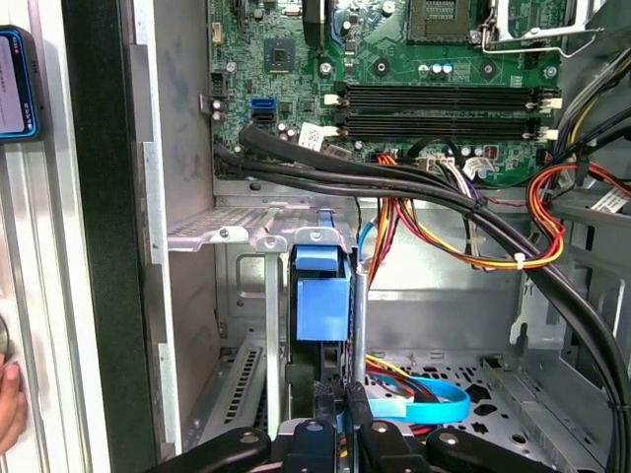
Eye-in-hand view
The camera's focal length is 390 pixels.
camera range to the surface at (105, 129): 13.1 cm
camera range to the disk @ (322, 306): 15.9 cm
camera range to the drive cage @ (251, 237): 15.4 cm
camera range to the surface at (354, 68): 27.4 cm
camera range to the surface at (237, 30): 26.9 cm
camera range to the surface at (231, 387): 25.9 cm
